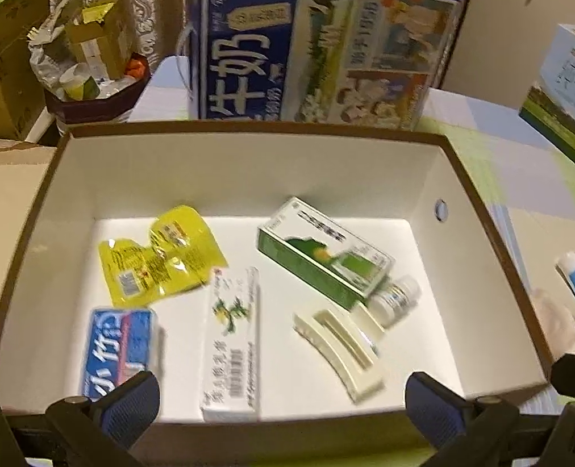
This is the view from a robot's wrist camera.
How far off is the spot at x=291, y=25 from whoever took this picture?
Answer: about 38.2 cm
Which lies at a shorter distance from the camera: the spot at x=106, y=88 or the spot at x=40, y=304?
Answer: the spot at x=40, y=304
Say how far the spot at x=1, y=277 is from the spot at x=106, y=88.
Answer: about 57.7 cm
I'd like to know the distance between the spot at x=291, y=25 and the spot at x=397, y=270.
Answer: about 26.4 cm
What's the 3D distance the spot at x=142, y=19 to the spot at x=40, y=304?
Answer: about 154.6 cm
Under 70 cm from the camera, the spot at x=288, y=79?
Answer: yes
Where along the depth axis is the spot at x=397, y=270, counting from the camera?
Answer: about 41.3 cm
